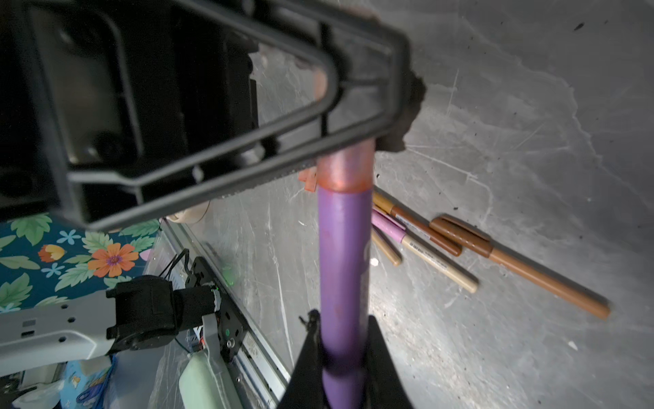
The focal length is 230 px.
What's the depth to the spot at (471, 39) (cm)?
Estimated at 25.4 cm.

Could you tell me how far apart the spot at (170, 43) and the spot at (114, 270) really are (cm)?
Close to 75.9 cm.

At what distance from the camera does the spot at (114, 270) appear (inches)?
It's roughly 22.4 in from the lens.

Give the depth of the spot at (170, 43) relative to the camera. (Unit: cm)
Estimated at 5.7 cm.

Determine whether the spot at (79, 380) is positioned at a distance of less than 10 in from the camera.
No

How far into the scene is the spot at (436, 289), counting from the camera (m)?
The spot at (436, 289) sits about 0.238 m away.

